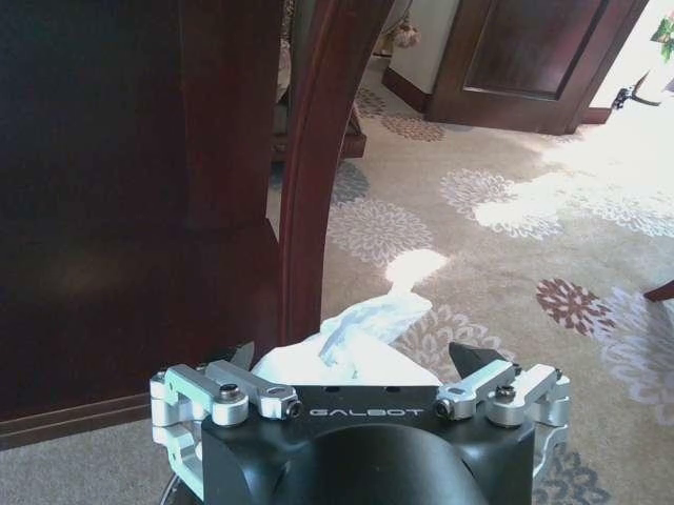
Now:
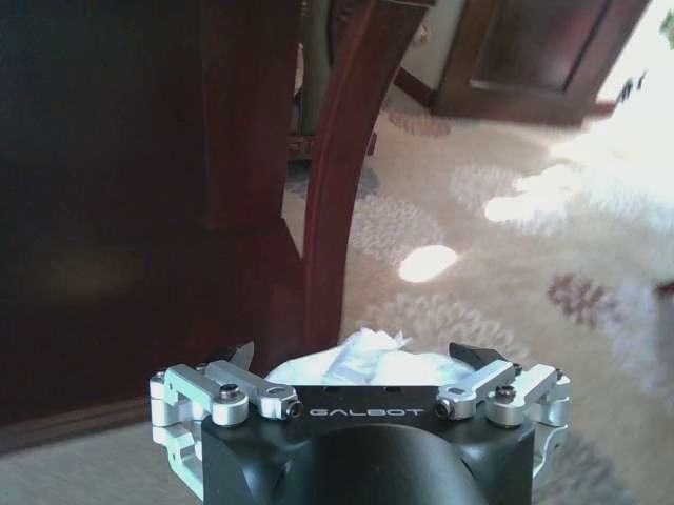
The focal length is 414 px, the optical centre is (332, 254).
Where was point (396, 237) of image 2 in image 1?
[384, 239]
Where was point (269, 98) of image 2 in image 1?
[251, 95]
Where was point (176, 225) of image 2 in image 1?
[157, 224]
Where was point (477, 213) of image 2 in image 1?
[467, 217]
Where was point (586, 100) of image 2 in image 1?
[579, 107]
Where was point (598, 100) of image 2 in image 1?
[592, 108]
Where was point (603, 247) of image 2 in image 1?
[595, 252]
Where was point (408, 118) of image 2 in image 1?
[400, 122]
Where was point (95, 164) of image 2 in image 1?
[72, 160]
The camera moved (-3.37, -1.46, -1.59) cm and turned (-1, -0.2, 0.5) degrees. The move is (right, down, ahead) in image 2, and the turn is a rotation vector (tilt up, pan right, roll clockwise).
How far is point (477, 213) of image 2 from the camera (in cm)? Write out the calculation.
In image 1: (467, 217)
Lens distortion: small
Without the rotation = (467, 217) rotated by (1, 0.2, -0.5) degrees = (468, 208)
Disparity in x = 468 - 477 = -9 px, too small to triangulate
Estimated depth: about 134.6 cm
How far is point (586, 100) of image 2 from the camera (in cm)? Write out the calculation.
In image 1: (579, 107)
Lens distortion: small
Without the rotation = (579, 107) rotated by (1, 0.2, -0.5) degrees = (581, 96)
Disparity in x = 581 - 586 = -5 px, too small to triangulate
Estimated depth: about 204.5 cm
